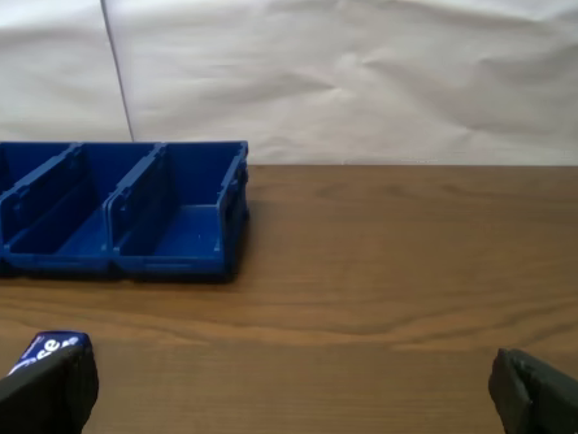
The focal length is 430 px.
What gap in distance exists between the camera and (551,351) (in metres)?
0.31

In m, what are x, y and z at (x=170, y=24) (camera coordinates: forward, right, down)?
(0.519, -0.143, -0.234)

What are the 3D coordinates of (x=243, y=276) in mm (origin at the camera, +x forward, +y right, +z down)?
(401, -43, 56)

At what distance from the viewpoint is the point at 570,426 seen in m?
0.07

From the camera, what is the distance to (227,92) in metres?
0.56

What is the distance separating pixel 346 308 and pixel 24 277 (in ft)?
1.00

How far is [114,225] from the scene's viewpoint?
14.17 inches

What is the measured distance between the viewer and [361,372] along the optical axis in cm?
30.0

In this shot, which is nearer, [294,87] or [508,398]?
[508,398]

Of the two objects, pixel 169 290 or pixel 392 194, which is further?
pixel 392 194

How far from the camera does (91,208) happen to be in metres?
0.50

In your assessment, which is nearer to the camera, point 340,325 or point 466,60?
point 340,325

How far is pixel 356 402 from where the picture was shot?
0.916 feet

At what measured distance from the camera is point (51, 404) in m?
0.08

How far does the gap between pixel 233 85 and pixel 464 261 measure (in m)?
0.35

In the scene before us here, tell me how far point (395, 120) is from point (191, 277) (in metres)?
0.34

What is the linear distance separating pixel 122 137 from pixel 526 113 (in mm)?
548

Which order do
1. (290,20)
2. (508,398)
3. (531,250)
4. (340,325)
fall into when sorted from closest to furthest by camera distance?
(508,398), (340,325), (531,250), (290,20)

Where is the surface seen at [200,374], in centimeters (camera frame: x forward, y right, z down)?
(30.3, -6.3, 11.2)

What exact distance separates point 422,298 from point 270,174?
0.30m

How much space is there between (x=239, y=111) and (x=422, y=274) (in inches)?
12.66

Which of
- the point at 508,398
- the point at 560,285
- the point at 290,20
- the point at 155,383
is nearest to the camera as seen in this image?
the point at 508,398

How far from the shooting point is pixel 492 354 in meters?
0.31
